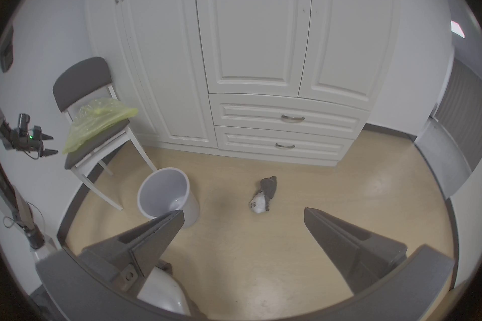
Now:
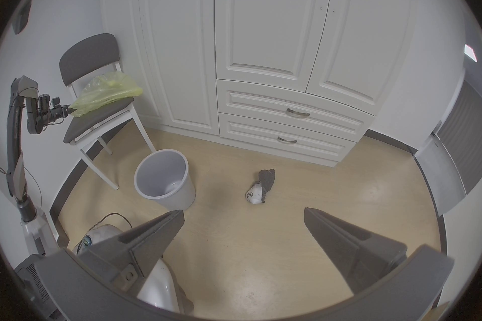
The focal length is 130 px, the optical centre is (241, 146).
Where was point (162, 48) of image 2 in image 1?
[152, 67]
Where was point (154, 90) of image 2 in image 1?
[149, 108]
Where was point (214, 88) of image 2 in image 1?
[207, 102]
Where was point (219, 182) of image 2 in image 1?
[221, 195]
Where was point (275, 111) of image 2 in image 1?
[269, 118]
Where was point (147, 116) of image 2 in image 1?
[145, 135]
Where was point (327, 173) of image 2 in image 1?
[328, 173]
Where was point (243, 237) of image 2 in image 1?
[251, 247]
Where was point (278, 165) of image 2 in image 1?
[279, 171]
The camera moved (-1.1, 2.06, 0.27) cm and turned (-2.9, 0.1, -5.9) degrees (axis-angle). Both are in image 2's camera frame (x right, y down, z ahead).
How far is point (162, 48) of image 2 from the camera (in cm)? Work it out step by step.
Same point in image 1: (152, 67)
Lens distortion: too large to triangulate
Depth ≈ 47.0 cm
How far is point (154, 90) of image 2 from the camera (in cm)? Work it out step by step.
Same point in image 1: (149, 108)
Lens distortion: too large to triangulate
Depth ≈ 66.2 cm
